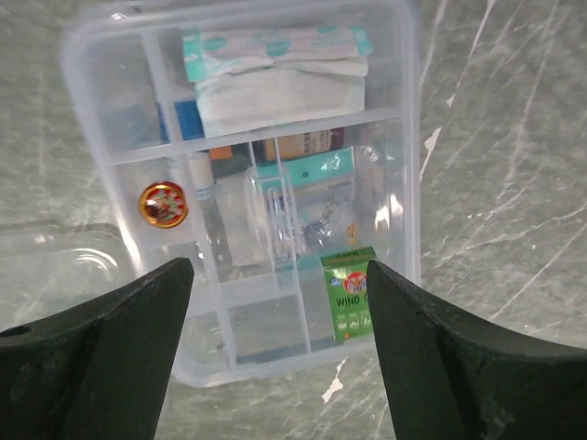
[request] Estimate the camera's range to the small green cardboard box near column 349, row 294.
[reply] about 22.1 centimetres
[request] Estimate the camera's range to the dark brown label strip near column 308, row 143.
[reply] about 26.5 centimetres
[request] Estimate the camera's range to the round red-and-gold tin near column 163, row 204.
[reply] about 19.4 centimetres
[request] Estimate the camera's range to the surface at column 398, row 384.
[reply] about 10.2 centimetres
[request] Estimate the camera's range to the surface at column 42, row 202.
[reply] about 29.3 centimetres
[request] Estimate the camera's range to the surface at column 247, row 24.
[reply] about 16.9 centimetres
